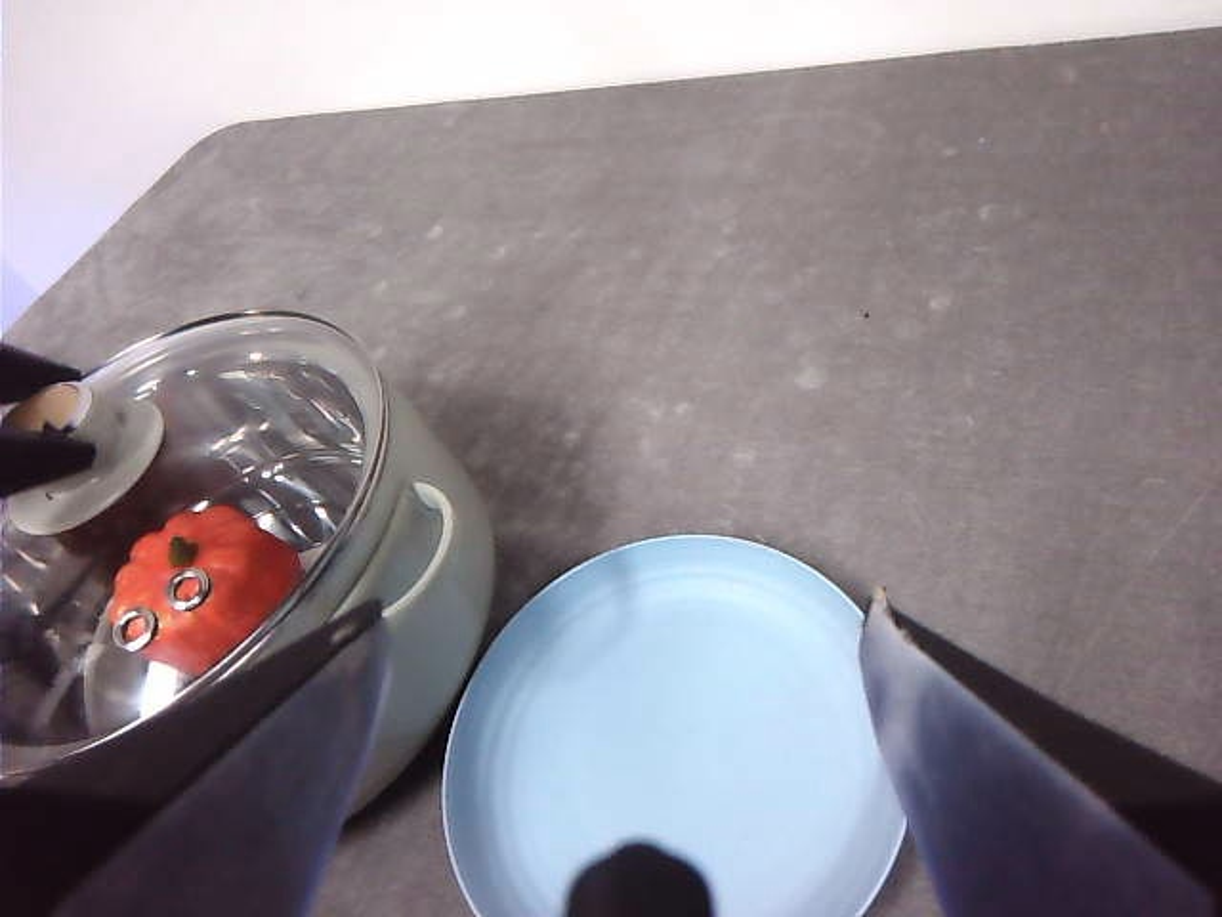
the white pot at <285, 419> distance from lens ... 0.470 metres
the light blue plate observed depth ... 0.390 metres
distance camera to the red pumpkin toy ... 0.380 metres
